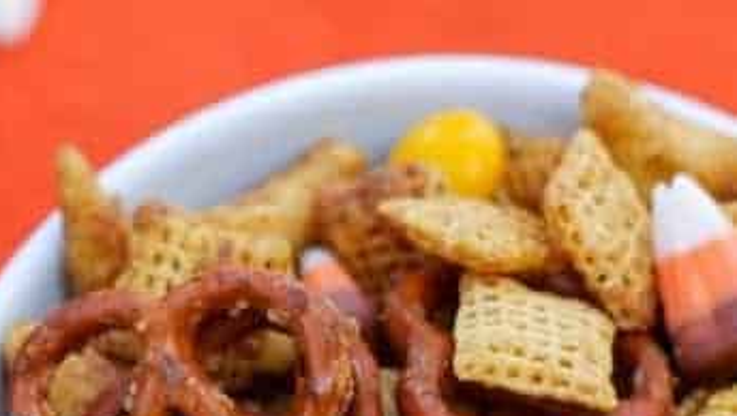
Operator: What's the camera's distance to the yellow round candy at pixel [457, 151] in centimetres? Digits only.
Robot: 35.0
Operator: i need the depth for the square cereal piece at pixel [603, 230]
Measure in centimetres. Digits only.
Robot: 32.5
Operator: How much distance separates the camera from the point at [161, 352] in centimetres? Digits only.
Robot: 31.9
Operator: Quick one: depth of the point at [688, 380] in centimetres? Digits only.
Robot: 32.4
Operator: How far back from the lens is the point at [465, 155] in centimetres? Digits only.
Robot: 34.9
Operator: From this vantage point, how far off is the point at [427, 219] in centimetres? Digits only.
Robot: 32.7
